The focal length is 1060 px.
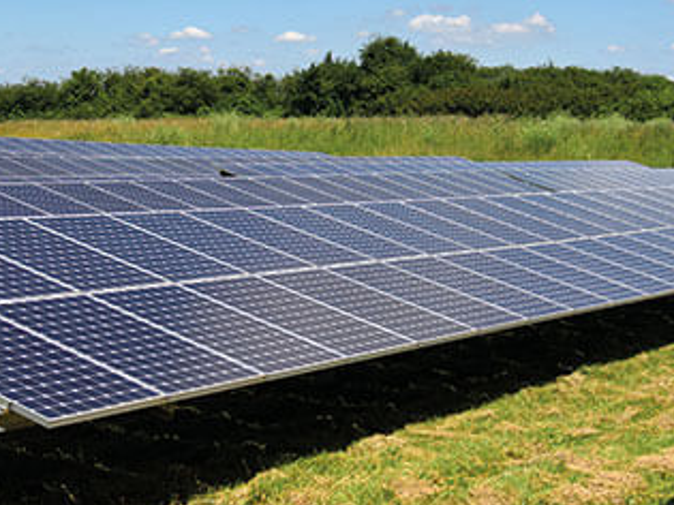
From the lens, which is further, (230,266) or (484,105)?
(484,105)

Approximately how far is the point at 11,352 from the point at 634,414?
6.84 metres

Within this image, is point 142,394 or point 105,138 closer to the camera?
point 142,394

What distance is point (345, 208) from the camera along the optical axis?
14.9 meters

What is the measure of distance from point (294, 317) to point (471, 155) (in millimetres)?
33686

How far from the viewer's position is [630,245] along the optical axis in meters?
15.7

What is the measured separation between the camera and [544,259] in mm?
13917

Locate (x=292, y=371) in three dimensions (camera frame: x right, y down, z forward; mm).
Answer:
(-365, 958, 8562)

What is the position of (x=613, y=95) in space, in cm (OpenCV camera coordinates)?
(2024, -1154, 7924)

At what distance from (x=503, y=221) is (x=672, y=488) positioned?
729 centimetres

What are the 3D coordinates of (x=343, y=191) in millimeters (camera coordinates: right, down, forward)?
(103, -1043, 18287)

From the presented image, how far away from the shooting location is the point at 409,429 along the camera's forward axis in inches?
425

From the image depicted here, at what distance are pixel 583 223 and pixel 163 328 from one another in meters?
9.54

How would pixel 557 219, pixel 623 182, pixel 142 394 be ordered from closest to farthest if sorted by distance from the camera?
pixel 142 394, pixel 557 219, pixel 623 182

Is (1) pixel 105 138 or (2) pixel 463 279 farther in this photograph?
(1) pixel 105 138

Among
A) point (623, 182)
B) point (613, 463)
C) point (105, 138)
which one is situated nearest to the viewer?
point (613, 463)

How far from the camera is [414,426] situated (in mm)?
10871

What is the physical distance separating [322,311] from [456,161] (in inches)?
729

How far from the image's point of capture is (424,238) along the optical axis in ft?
45.9

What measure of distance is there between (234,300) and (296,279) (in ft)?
3.82

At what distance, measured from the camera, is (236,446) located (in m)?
10.0

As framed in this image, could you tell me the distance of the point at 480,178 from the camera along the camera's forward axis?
2187cm

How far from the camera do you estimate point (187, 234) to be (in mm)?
11977
